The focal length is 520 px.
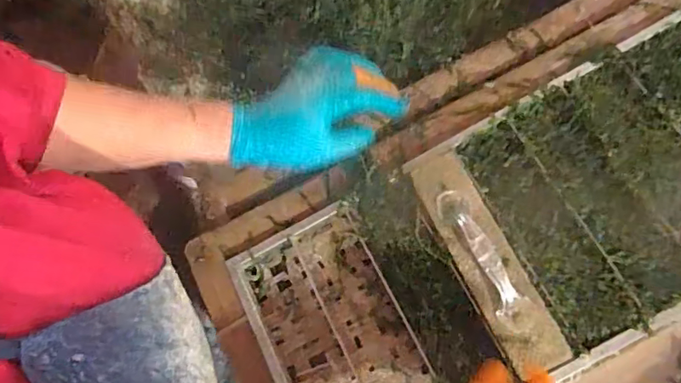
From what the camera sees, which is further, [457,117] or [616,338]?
[457,117]

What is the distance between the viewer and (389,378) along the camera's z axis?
0.507 metres

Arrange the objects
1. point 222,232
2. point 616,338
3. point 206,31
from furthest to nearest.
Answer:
point 206,31 > point 222,232 > point 616,338

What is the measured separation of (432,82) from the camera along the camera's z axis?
59.9 centimetres

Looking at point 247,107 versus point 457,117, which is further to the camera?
point 457,117

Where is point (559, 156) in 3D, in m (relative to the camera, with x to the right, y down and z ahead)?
(0.215, -0.035, 0.512)

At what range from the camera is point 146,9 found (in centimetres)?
73.2

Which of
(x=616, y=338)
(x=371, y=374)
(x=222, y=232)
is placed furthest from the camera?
(x=222, y=232)

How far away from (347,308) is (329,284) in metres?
0.031

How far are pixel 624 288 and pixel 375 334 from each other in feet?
0.762

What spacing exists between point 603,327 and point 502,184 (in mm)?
155

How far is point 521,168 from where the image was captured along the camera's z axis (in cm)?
51.5

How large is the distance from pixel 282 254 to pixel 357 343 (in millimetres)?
122

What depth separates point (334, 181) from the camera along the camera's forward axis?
22.06 inches

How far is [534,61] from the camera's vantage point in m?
0.565

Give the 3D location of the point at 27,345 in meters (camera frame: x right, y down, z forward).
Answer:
(-0.150, 0.074, 0.250)

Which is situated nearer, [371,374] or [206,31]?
[371,374]

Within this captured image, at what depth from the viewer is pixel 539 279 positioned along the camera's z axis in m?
0.481

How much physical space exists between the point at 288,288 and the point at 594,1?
0.466 metres

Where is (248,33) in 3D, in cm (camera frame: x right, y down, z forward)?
(-12.1, -20.8, 68.8)

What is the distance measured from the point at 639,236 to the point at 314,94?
12.85 inches

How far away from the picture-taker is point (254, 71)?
685mm

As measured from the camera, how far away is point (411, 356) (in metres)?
0.510
